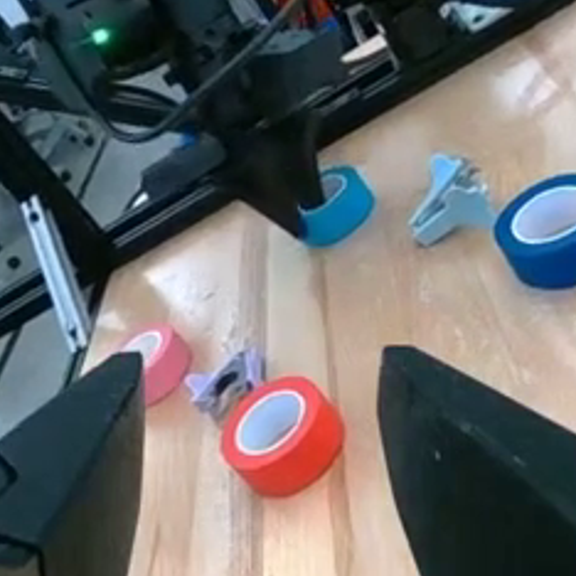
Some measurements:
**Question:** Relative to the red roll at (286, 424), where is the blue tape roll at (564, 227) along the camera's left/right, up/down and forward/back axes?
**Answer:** Right: 13.8 cm, up: 10.4 cm, back: 2.3 cm

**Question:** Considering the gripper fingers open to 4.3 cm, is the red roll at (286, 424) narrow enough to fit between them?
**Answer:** Nope

